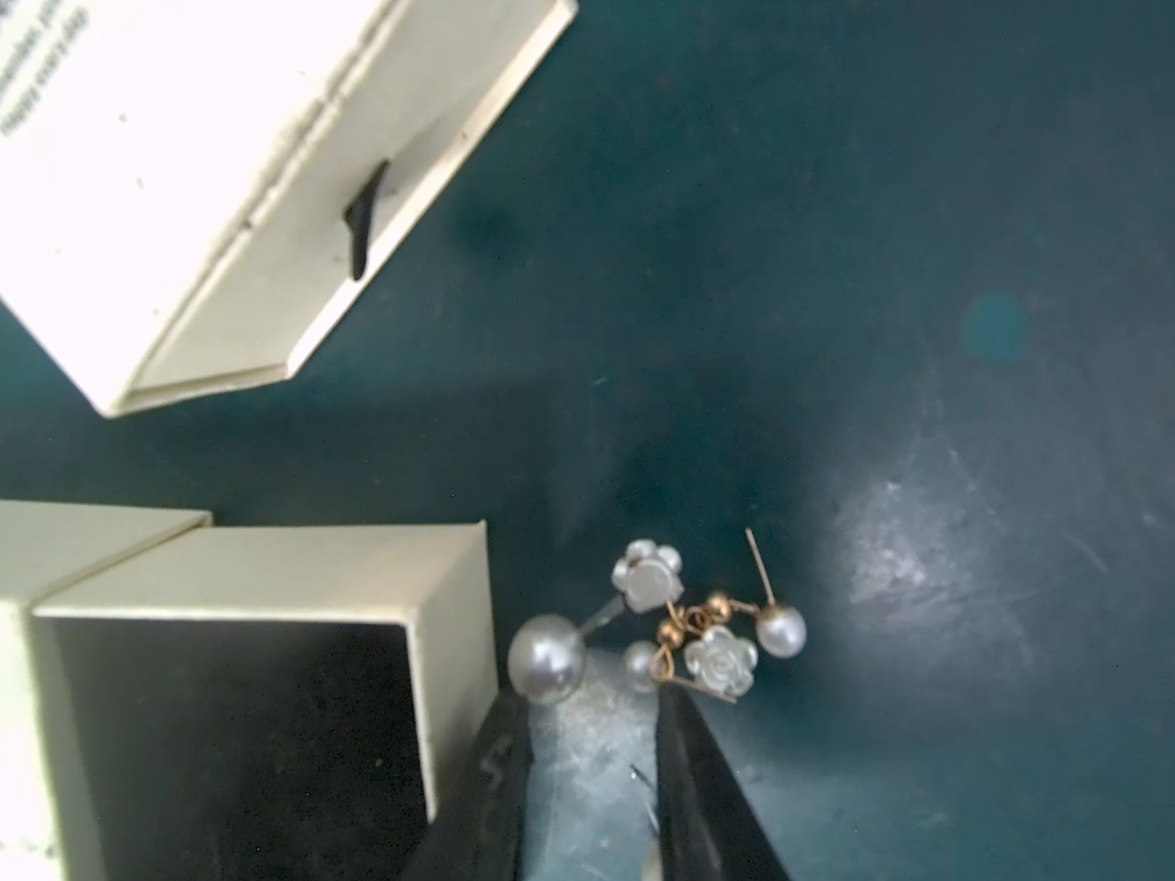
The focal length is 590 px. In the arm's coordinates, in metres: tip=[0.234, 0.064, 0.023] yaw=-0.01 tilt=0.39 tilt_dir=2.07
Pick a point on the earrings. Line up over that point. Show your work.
Earrings: pixel (687, 631)
Spot straight below the gripper: (584, 685)
Offset right in the image ≈ 0.019 m
Offset up in the image ≈ 0.010 m
Image right, in the arm's axes = (cos(yaw), sin(yaw)) = (cos(-0.01), sin(-0.01)) = (1.000, -0.010)
Image up, in the arm's axes = (-sin(yaw), cos(yaw)) = (0.010, 1.000)
Move = offset right × image right + offset up × image up = 0.019 × (1.000, -0.010) + 0.010 × (0.010, 1.000) = (0.019, 0.010) m
Target = tip + move = (0.234, 0.064) + (0.019, 0.010) = (0.253, 0.074) m
Length of the move = √(0.019² + 0.010²) = 0.021 m
Lined up already (within 0.02 m)? 0.021 ≥ 0.02, so no
